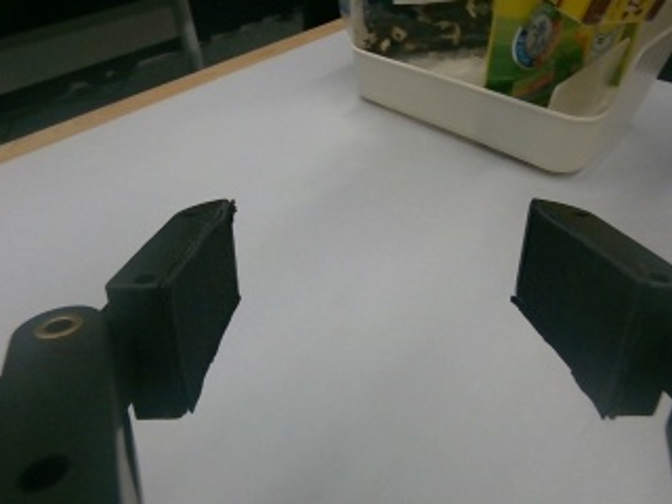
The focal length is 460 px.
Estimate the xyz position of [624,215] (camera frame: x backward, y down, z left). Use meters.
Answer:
(-0.300, -0.025, -0.194)

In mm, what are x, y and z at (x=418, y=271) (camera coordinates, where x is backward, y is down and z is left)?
(-271, 12, -50)

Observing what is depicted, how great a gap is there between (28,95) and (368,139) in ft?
6.440

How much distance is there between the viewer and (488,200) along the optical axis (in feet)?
1.036

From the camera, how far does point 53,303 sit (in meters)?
0.265

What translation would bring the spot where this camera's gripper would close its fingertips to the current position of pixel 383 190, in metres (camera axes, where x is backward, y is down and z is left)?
(-0.222, -0.040, -0.027)

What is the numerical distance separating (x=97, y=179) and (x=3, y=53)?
1450 millimetres

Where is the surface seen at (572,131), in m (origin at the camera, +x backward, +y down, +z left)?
(-0.299, -0.081, -0.158)

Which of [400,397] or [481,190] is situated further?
[481,190]

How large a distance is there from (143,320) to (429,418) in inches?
6.43

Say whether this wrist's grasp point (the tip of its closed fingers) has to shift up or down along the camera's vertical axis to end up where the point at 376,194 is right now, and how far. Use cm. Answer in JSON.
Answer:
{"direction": "up", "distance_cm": 3.7}

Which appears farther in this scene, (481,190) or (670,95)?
(670,95)

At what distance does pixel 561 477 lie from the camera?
185mm

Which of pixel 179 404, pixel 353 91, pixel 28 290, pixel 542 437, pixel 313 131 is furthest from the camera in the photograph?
pixel 353 91

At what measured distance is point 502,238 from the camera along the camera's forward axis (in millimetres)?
289

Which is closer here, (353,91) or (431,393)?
(431,393)

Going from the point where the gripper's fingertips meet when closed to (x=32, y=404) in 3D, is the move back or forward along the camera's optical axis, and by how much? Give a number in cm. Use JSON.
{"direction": "back", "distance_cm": 5.0}

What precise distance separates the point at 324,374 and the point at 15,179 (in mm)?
301

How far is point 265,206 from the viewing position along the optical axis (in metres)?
0.320

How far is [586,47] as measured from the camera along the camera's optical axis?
323 millimetres

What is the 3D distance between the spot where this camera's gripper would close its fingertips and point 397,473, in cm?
12.9

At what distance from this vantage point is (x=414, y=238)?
0.291 m

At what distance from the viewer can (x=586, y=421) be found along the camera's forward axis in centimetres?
20.1

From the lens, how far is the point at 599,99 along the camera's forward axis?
14.24 inches

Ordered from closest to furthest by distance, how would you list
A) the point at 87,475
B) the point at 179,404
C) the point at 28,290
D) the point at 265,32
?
the point at 87,475 < the point at 179,404 < the point at 28,290 < the point at 265,32

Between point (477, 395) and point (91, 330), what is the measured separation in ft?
0.603

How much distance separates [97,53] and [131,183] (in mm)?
1561
